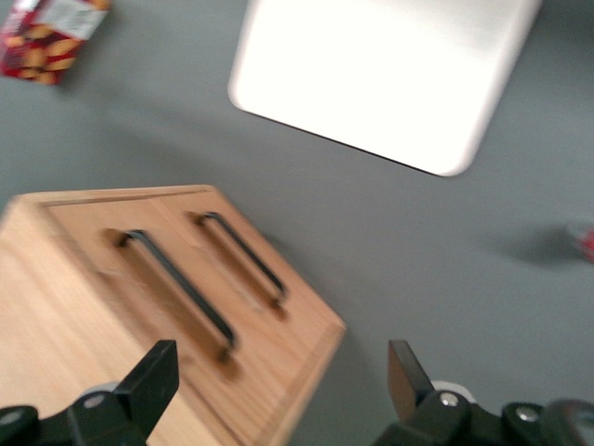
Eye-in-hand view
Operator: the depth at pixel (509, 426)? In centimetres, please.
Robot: 8.9
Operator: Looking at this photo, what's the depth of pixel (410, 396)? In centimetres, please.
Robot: 10.7
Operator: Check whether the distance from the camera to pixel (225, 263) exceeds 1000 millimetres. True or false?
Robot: False
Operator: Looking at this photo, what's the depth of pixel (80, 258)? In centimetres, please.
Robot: 33.1
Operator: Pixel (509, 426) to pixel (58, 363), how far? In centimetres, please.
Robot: 37.1
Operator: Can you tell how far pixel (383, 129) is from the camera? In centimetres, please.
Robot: 53.5
